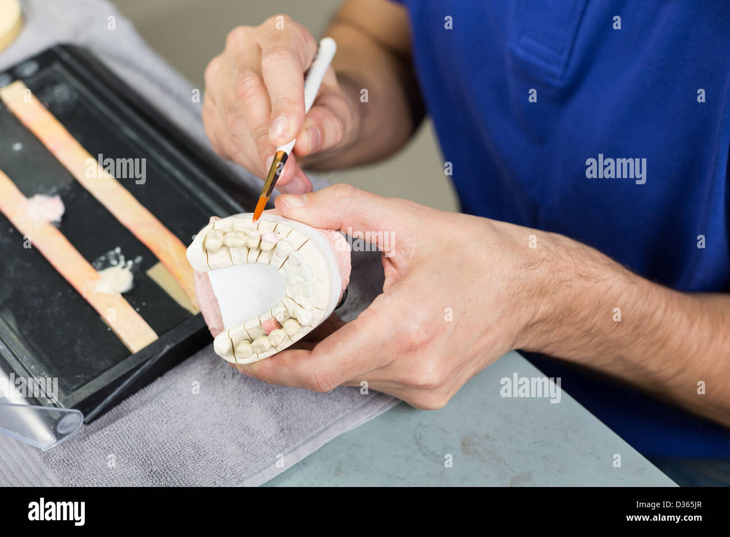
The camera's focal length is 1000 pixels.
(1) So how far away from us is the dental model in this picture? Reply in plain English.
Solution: The depth is 49.0 cm.
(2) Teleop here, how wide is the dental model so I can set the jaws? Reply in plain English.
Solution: My estimate is 6.6 cm.
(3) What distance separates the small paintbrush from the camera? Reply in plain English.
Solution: About 55.0 cm.
